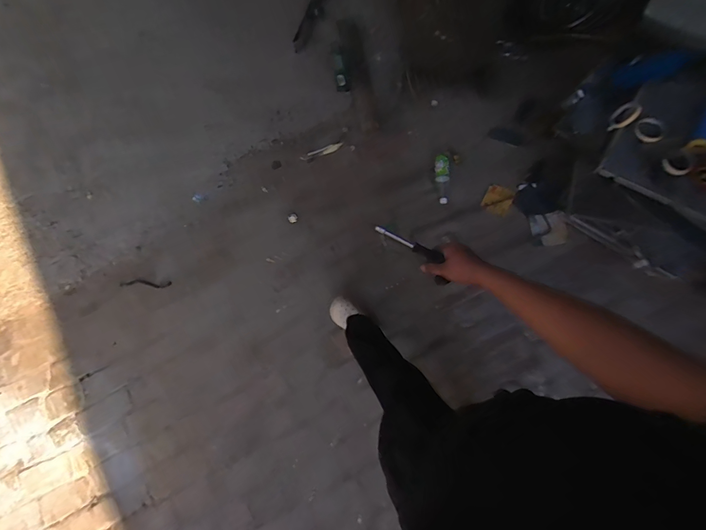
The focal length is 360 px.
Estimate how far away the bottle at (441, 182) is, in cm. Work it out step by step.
Endpoints: (442, 153), (442, 204)
True span ≈ 21.9 cm
Span in pixels = 204 - 153 = 51 px
Depth = focal length · true span / span in pixels = 360 · 21.9 / 51 = 154.6 cm
